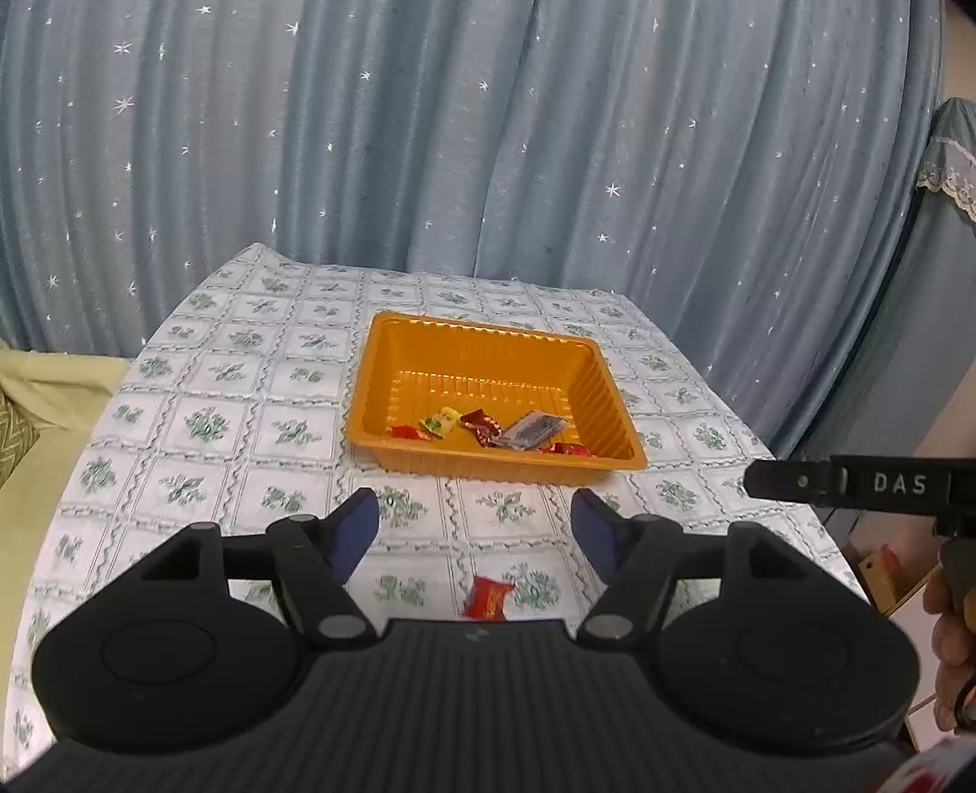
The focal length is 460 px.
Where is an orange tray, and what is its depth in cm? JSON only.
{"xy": [421, 365], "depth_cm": 54.5}
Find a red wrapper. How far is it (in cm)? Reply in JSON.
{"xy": [486, 601], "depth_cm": 31.3}
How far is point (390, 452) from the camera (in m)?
0.396
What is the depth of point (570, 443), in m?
0.470
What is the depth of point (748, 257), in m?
0.903
